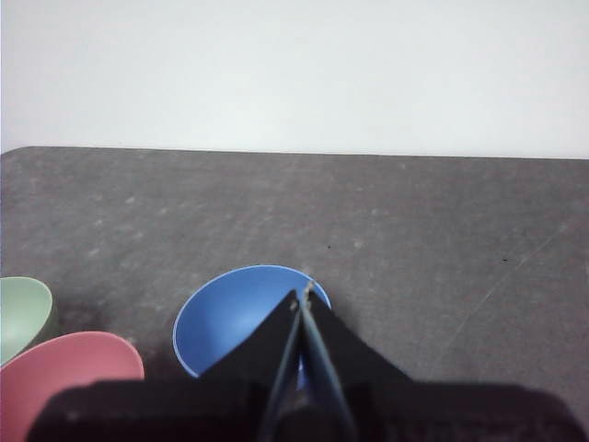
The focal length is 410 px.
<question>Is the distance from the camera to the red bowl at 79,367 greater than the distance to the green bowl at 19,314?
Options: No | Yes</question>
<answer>No</answer>
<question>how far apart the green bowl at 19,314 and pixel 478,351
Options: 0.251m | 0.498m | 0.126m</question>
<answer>0.498m</answer>
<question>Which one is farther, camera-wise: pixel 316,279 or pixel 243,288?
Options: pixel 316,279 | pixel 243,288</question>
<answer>pixel 316,279</answer>
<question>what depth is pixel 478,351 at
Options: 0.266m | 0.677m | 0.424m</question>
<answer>0.424m</answer>
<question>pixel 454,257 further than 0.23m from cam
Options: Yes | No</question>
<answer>Yes</answer>
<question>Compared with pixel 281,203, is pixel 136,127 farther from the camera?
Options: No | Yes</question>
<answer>Yes</answer>
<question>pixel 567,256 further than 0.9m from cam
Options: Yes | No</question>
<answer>No</answer>
